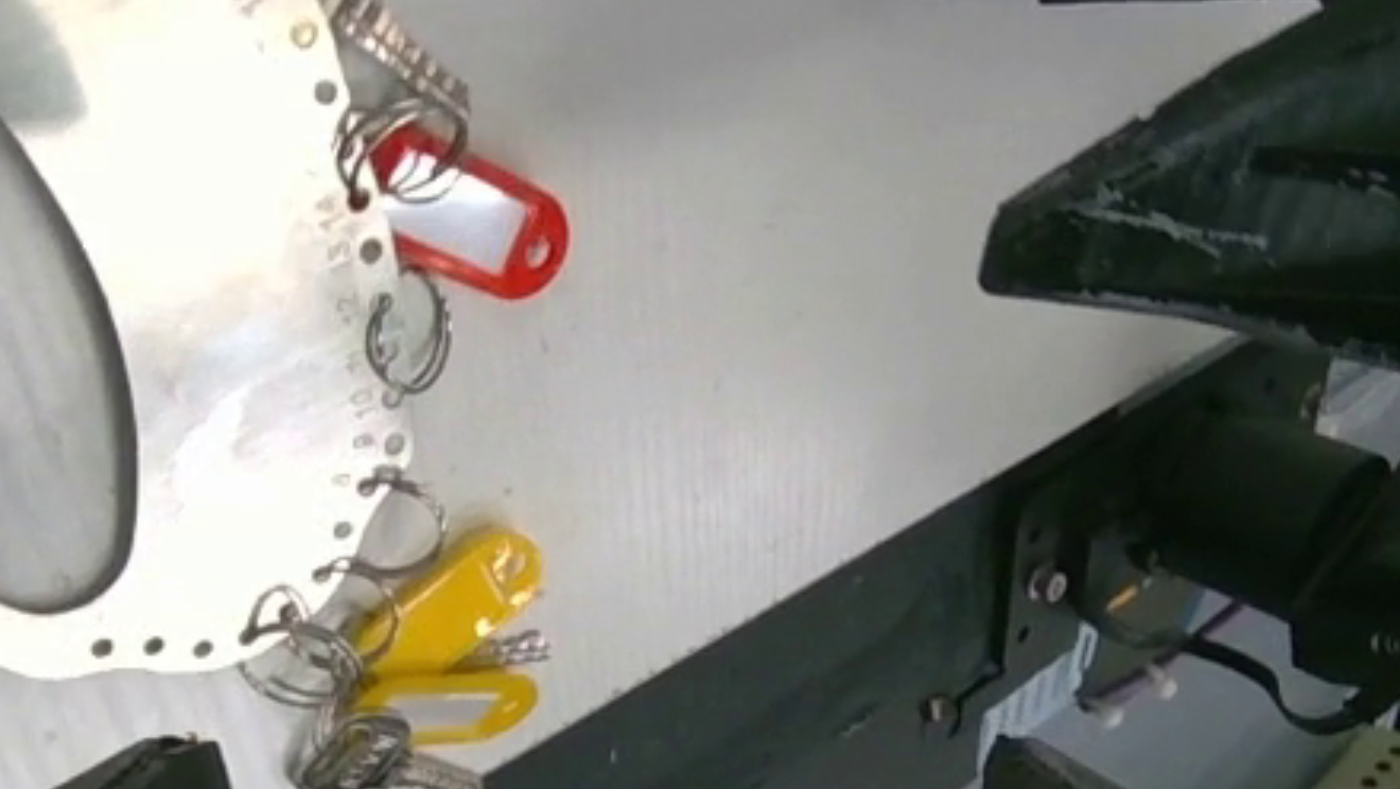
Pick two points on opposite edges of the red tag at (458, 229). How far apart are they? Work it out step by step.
Real size: about 2.2 cm
Edges: (437, 272), (491, 164)
Apparent size = sqrt((491 - 437)^2 + (272 - 164)^2) = 121 px
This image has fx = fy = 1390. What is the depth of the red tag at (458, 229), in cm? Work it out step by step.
Distance from the camera = focal length * real size / apparent size = 1390 * 2.2 / 121 = 25.3 cm
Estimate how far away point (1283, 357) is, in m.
0.51
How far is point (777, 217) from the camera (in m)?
0.32
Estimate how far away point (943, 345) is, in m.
0.38
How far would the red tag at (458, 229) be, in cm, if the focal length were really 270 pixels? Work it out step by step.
Distance from the camera = focal length * real size / apparent size = 270 * 2.2 / 121 = 4.9 cm
